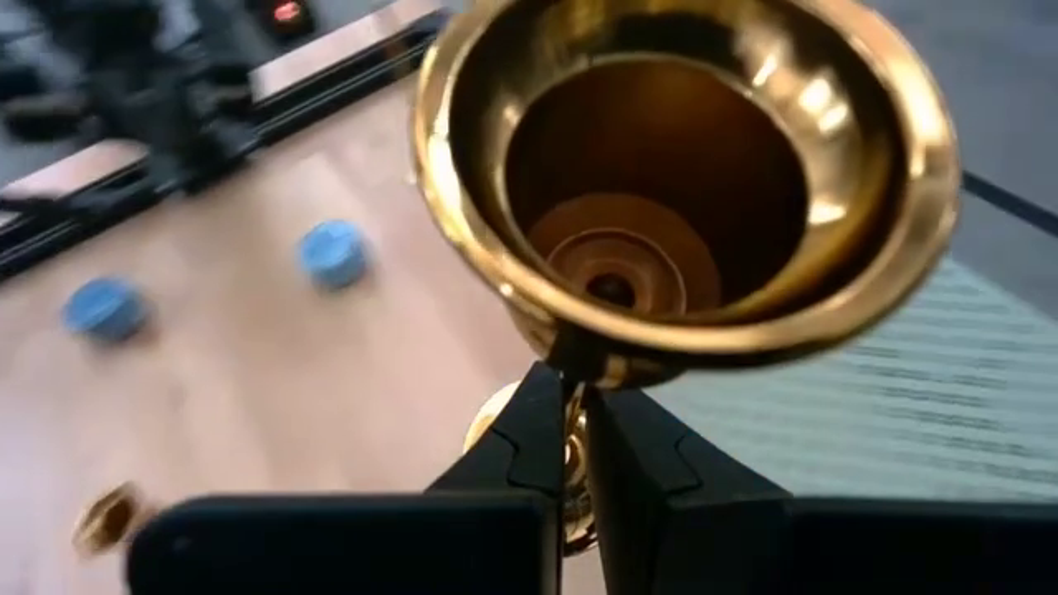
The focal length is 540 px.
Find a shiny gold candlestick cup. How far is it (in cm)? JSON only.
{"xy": [688, 156], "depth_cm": 10.3}
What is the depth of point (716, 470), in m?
0.064
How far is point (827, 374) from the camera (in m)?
0.419
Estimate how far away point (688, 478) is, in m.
0.062
